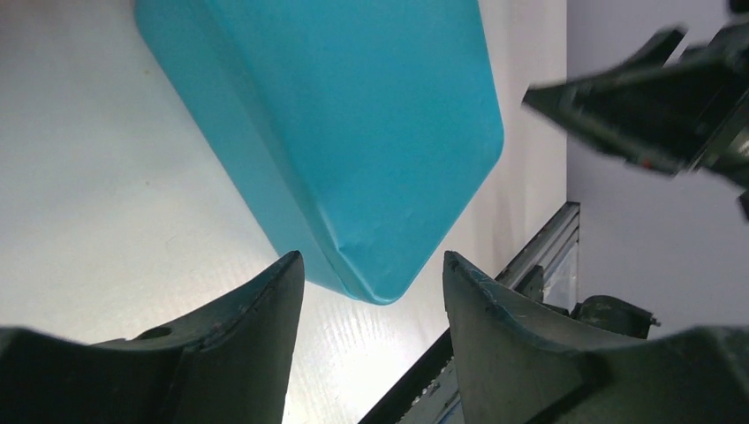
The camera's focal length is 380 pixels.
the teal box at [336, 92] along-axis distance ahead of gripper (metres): 0.06
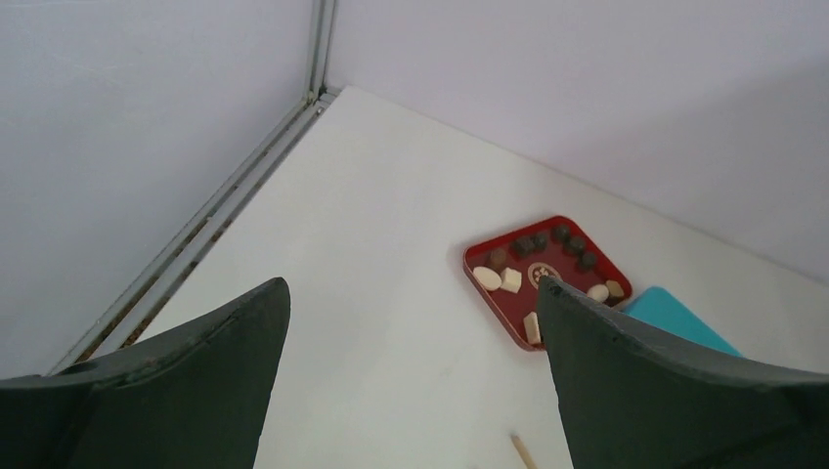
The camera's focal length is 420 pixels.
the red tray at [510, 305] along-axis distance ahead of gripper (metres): 0.20
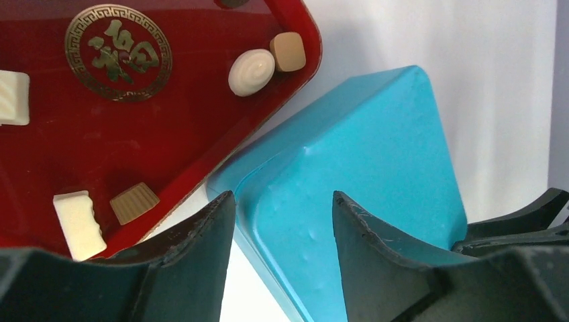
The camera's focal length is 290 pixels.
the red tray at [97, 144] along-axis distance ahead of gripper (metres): 0.03
